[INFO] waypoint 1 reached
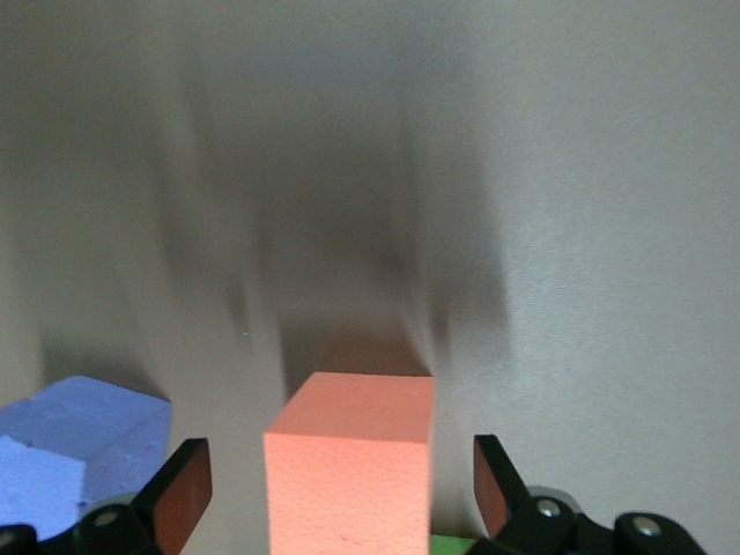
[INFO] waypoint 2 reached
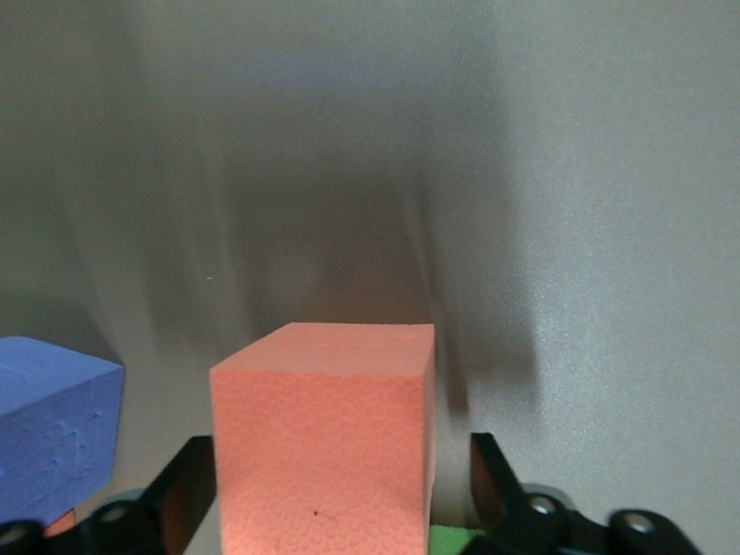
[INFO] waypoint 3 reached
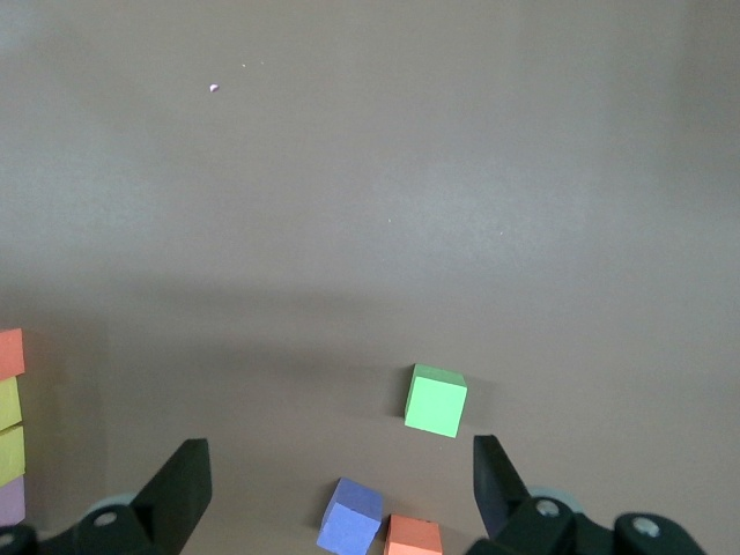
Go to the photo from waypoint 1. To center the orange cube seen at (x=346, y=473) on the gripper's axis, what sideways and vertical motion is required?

0.1 centimetres right and 0.9 centimetres down.

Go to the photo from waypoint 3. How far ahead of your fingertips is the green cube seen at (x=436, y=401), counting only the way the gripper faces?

Approx. 33.1 centimetres.

